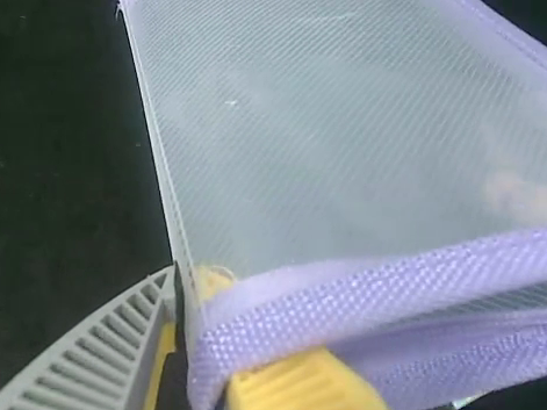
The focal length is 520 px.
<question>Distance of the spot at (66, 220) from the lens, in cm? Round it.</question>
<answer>26 centimeters</answer>
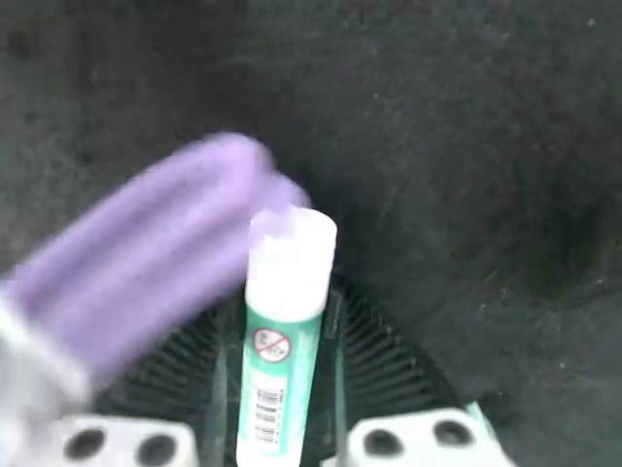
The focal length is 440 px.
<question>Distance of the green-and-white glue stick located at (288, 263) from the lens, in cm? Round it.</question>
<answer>11 centimeters</answer>
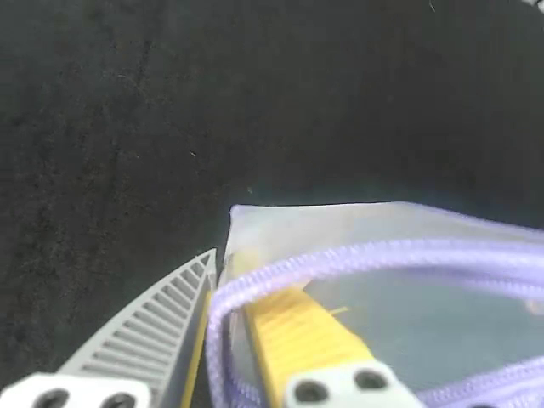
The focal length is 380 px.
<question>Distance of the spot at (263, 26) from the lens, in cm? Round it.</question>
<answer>26 centimeters</answer>
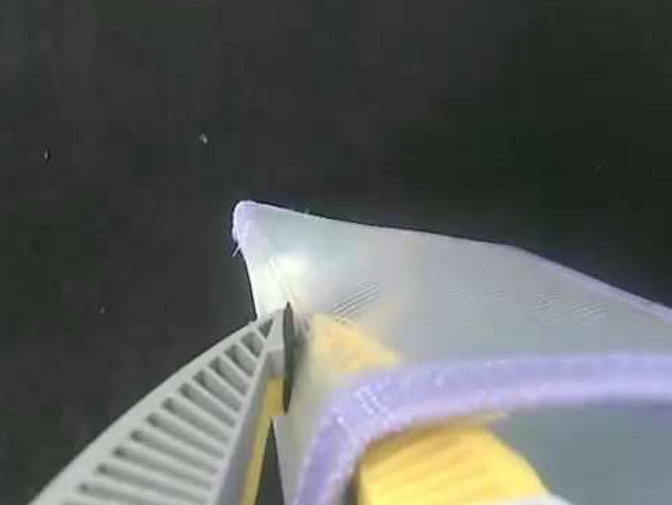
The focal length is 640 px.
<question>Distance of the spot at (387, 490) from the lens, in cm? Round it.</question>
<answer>8 centimeters</answer>
